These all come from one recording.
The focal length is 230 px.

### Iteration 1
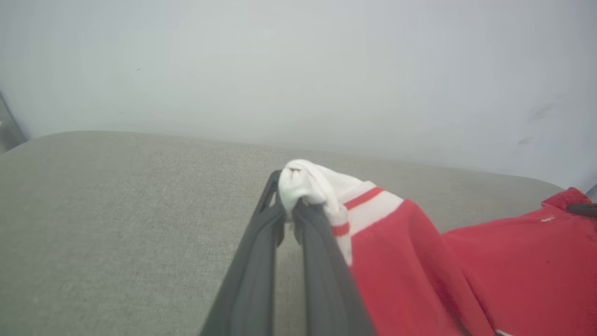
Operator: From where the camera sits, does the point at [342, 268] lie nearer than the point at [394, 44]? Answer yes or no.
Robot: Yes
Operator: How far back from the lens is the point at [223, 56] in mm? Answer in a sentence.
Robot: It's 486 millimetres away.

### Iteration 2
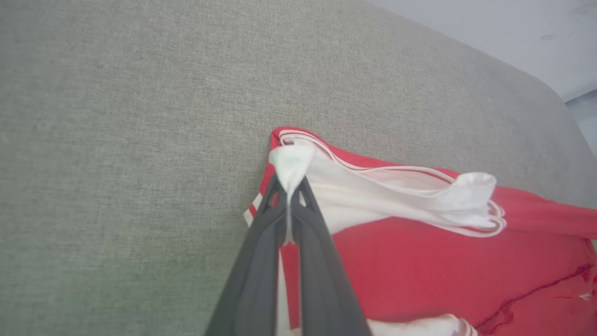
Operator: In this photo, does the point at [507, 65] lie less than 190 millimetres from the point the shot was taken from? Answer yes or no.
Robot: No
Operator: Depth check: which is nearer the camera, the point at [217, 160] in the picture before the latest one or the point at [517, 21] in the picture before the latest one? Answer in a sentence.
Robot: It looks like the point at [217, 160] in the picture before the latest one is nearer.

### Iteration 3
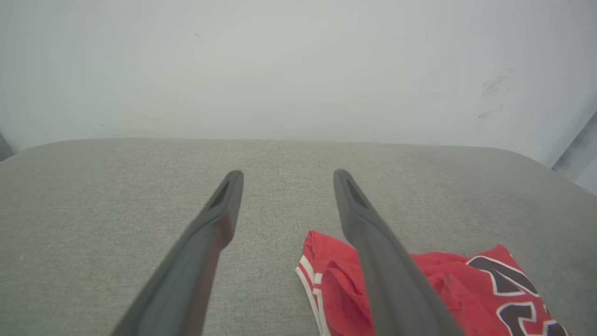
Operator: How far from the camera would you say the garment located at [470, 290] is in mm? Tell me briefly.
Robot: 178 millimetres from the camera.
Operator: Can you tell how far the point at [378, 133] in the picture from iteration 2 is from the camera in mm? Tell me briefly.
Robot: Roughly 214 millimetres from the viewpoint.
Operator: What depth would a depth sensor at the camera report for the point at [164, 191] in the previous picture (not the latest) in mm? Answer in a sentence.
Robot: The depth is 138 millimetres.

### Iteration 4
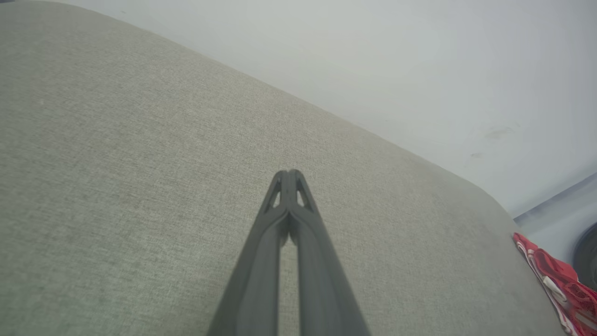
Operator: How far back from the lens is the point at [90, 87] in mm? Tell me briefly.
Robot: About 223 millimetres.
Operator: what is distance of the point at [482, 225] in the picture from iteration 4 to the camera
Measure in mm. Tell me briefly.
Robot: Approximately 406 millimetres.
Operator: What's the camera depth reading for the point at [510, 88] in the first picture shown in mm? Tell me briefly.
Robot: Maybe 562 millimetres.
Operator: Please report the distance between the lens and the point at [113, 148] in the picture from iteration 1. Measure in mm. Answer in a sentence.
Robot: It's 328 millimetres away.
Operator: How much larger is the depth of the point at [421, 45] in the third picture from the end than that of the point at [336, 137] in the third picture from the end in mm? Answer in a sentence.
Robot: The point at [421, 45] in the third picture from the end is farther by 111 millimetres.
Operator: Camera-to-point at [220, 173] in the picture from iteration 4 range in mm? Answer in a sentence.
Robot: The depth is 221 millimetres.
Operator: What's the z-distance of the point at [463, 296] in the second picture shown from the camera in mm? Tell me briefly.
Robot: Approximately 191 millimetres.
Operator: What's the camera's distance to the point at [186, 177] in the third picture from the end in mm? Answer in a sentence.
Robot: The camera is 145 millimetres from the point at [186, 177] in the third picture from the end.
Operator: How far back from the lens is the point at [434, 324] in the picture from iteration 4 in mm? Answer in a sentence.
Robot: It's 220 millimetres away.
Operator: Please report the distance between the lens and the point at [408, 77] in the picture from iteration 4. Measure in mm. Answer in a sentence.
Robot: The point at [408, 77] in the picture from iteration 4 sits about 612 millimetres away.
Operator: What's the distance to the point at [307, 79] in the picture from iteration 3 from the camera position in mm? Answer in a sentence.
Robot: I'd say 587 millimetres.
